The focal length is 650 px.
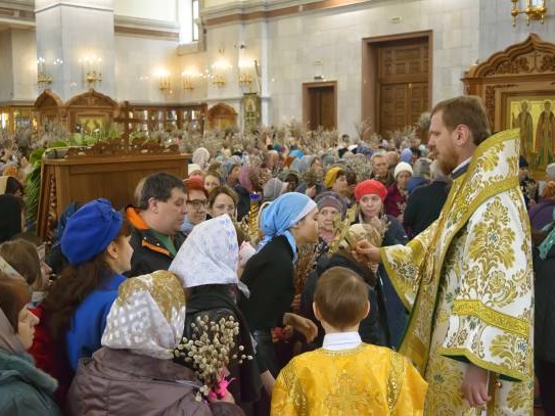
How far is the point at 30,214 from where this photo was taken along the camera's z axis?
6.41m

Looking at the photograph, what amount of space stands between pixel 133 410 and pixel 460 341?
1348 millimetres

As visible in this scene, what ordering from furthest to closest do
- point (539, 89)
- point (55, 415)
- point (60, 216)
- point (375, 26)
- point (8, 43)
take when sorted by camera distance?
point (8, 43)
point (375, 26)
point (539, 89)
point (60, 216)
point (55, 415)

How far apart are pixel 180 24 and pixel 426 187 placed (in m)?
25.1

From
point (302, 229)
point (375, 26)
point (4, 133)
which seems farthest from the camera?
point (375, 26)

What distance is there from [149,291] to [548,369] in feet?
11.5

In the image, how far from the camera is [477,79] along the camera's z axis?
13.5 meters

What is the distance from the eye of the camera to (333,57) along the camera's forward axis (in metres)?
22.4

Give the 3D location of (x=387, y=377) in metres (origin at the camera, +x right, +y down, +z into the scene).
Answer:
(0.45, 0.70, 2.66)

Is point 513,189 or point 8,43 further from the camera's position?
point 8,43

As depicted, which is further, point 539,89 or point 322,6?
point 322,6

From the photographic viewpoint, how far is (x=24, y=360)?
2.48 meters

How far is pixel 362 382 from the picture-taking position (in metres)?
2.63

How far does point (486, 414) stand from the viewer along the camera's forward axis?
301 cm

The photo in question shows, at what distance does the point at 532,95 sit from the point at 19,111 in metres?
21.0

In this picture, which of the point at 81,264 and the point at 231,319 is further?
the point at 81,264

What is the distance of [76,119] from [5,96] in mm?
6519

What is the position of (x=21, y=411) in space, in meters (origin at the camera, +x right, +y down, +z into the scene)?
(-0.93, 0.74, 2.34)

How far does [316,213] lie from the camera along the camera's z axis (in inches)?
170

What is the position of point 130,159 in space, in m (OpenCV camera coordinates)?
(-1.42, -0.46, 6.24)

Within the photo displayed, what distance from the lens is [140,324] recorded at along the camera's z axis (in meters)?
2.40

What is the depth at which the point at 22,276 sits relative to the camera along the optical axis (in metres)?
3.38

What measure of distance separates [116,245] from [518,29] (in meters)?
12.4
